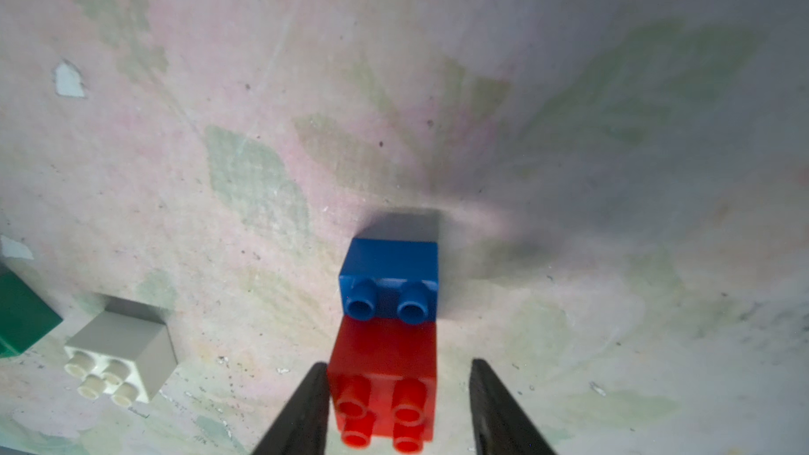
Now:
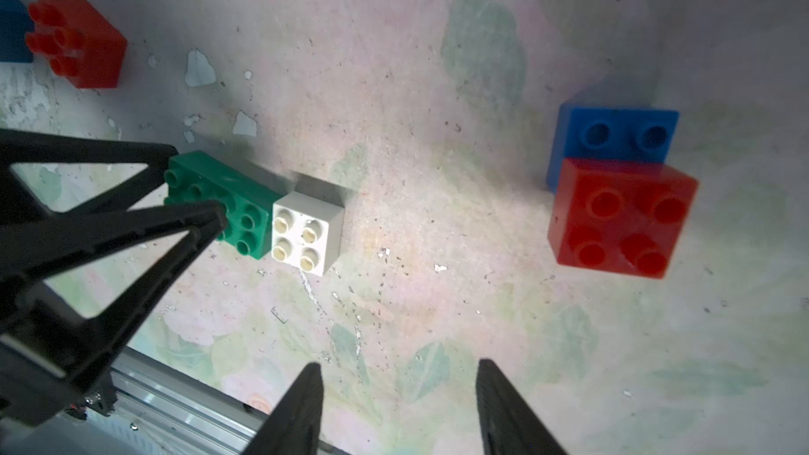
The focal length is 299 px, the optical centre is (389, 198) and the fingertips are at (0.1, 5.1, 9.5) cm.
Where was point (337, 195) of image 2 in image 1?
[153, 313]
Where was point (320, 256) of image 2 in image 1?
[138, 388]
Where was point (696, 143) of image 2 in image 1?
[484, 273]
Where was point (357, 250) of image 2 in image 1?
[195, 358]
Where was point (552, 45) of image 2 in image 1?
[327, 184]
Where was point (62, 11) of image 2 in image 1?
out of view
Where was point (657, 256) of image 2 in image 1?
[411, 443]
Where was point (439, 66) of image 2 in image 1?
[215, 199]
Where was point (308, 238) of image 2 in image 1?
[117, 376]
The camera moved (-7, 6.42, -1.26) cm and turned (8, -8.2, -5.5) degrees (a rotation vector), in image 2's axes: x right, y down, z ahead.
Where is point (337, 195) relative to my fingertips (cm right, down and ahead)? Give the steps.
Same point in image 1: (153, 313)
Lens distortion: small
Without the rotation = (153, 313) rotated by (-8, 8.2, 5.5) degrees = (194, 329)
Disparity in x = 194 - 337 = -143 px
Pixels from centre = 194 - 389 = -195 px
Depth = (focal length × move right - pixels from centre × move ahead) / disparity = (299 × (-7) - (-195) × (-1.26)) / (-143) = (-2093 - 245.7) / (-143) = -2338.7 / (-143) = 16.4 cm
Right of the camera = (x - centre x) × depth / focal length = (337 - 389) × 16.4 / 299 = -2.9 cm
Down from the camera = (y - centre y) × depth / focal length = (195 - 198) × 16.4 / 299 = -0.2 cm
Offset = (right, down, depth) - fingertips = (-2.9, -0.2, 16.4) - (0.1, 5.1, 9.5) = (-3.0, -5.3, 6.9) cm
Would the fingertips close on that exact spot? no
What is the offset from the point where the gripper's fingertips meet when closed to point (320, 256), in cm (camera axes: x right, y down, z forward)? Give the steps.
Same point in image 1: (138, 388)
Lens distortion: small
Without the rotation = (138, 388) rotated by (-8, 8.2, 5.5) degrees = (167, 403)
Disparity in x = 167 - 320 = -153 px
Pixels from centre = 167 - 389 = -222 px
Depth = (focal length × move right - pixels from centre × move ahead) / disparity = (299 × (-7) - (-222) × (-1.26)) / (-153) = (-2093 - 279.72) / (-153) = -2372.72 / (-153) = 15.5 cm
Right of the camera ≈ -3.6 cm
Down from the camera ≈ 2.8 cm
Offset = (right, down, depth) - fingertips = (-3.6, 2.8, 15.5) - (0.1, 5.1, 9.5) = (-3.7, -2.3, 6.0) cm
Would the fingertips close on that exact spot? no
